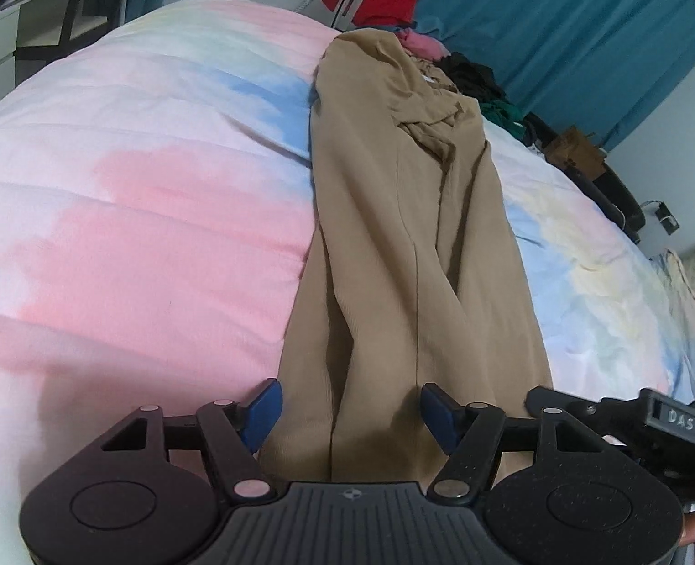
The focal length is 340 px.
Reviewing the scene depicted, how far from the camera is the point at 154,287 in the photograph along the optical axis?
0.152 metres

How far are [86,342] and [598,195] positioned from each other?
1595 millimetres

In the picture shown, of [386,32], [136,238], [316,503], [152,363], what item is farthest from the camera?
[386,32]

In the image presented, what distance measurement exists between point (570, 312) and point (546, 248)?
108 mm

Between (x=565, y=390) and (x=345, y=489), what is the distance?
1.031ft

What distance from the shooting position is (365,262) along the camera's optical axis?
0.210 m

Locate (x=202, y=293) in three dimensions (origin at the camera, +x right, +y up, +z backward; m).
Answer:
(-0.075, -0.005, -0.166)

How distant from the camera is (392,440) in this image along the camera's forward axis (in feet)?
0.475

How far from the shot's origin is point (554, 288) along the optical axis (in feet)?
1.251

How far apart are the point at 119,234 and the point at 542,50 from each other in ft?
6.392

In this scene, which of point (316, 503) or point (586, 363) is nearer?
point (316, 503)

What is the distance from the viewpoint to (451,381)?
169 mm

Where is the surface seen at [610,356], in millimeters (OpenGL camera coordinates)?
(387, -100, -381)

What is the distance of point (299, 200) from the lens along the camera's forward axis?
0.239m

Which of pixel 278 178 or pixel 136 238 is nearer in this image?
pixel 136 238

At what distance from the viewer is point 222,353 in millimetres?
154

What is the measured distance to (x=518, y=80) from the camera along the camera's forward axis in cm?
140.4

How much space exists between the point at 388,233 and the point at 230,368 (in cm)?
12.7

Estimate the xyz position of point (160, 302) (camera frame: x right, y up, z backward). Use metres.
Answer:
(-0.092, -0.009, -0.150)

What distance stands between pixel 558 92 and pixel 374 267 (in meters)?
1.964

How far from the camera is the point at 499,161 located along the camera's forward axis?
54.2cm

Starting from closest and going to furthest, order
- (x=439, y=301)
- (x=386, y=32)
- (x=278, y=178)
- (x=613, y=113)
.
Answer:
(x=439, y=301), (x=278, y=178), (x=386, y=32), (x=613, y=113)

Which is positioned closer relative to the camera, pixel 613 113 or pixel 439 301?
pixel 439 301
